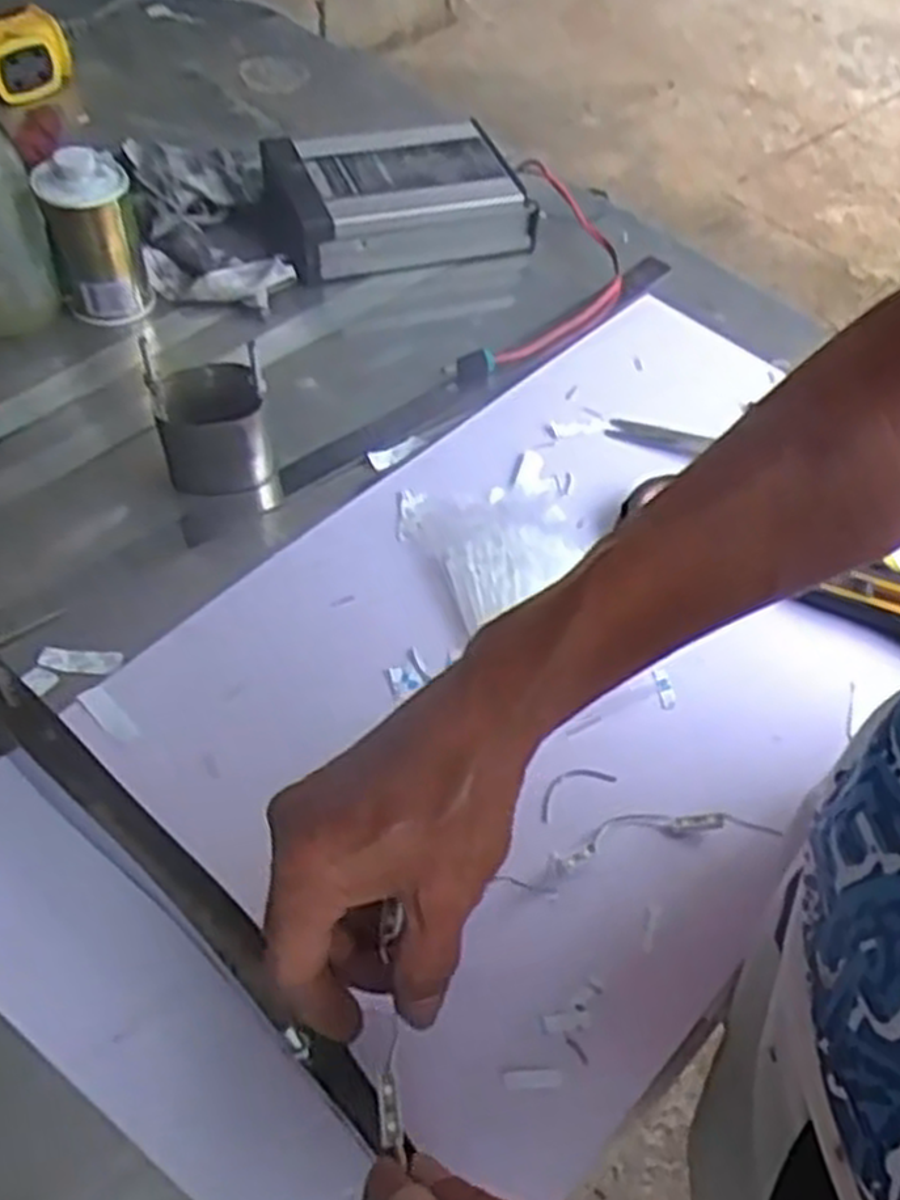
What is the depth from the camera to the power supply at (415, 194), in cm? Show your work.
Opposite edges: (266, 227), (536, 203)
True size parallel to the image plane: about 20.2 cm
Size in the image = sqrt((536 - 266)^2 + (227 - 203)^2) = 271 px
Focal length: about 1030 px
Depth = focal length * true size / size in the image = 1030 * 20.2 / 271 = 76.8 cm
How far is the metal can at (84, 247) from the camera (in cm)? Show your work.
Opposite edges: (69, 146), (122, 326)
True size parallel to the image plane: about 12.2 cm
Size in the image = sqrt((122 - 69)^2 + (326 - 146)^2) = 188 px
Depth = focal length * true size / size in the image = 1030 * 12.2 / 188 = 66.8 cm
